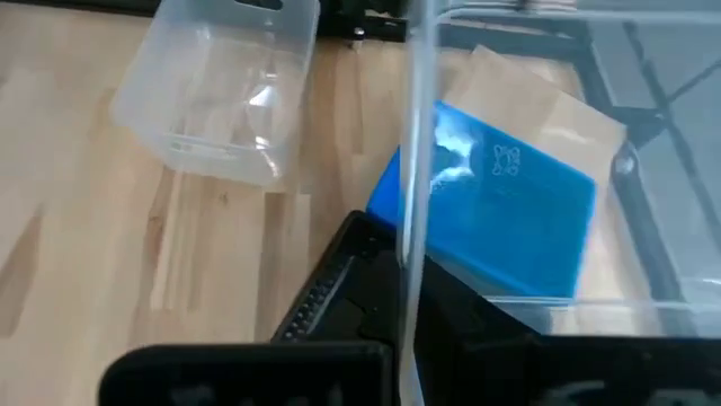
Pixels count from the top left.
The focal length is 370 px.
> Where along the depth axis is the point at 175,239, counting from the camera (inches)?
Around 13.1 in.
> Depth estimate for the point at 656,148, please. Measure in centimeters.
Around 45.2 cm.
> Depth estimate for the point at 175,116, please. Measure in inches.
Around 15.1 in.
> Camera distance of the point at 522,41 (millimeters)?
Around 491 mm.
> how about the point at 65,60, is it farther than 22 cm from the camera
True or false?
True.
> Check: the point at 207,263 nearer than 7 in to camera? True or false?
False.
